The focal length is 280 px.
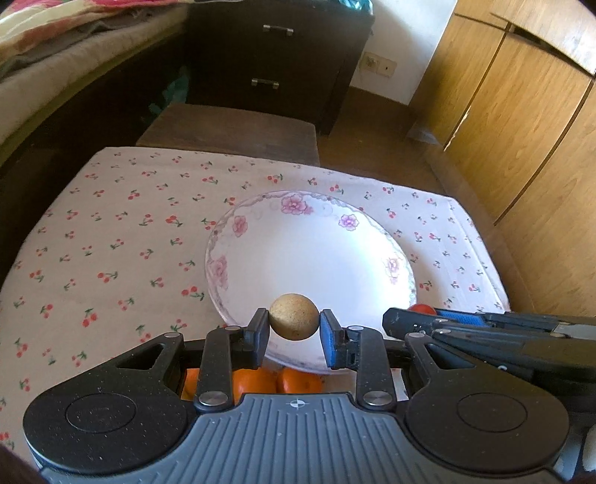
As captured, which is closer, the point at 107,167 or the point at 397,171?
the point at 107,167

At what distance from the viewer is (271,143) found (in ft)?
1.286

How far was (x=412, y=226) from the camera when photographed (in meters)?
0.342

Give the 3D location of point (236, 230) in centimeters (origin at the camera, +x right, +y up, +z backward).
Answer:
(-5.4, 1.9, -24.1)

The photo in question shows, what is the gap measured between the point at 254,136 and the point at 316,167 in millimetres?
114

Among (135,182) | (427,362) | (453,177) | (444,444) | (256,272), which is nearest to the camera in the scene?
(444,444)

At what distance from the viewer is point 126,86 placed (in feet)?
1.283

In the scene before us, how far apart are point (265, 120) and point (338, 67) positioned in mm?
523

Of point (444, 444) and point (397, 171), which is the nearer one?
point (444, 444)

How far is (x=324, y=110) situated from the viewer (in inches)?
34.66

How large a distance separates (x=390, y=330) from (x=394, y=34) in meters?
1.334

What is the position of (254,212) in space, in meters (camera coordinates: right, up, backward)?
(-0.040, 0.037, -0.257)

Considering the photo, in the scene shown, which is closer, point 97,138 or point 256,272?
point 256,272

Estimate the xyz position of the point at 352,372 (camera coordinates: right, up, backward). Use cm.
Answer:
(4.4, -9.7, -20.6)

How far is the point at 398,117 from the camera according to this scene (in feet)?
4.048

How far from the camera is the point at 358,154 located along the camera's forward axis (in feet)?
3.143

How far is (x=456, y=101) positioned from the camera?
85.2 cm

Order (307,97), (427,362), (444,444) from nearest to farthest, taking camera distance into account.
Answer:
(444,444)
(427,362)
(307,97)

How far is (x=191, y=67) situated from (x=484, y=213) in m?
1.050

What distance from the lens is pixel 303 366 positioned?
0.544ft

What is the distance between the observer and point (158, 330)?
0.187 meters

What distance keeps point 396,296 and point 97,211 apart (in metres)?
0.310

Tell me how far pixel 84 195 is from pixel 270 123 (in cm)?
31.3
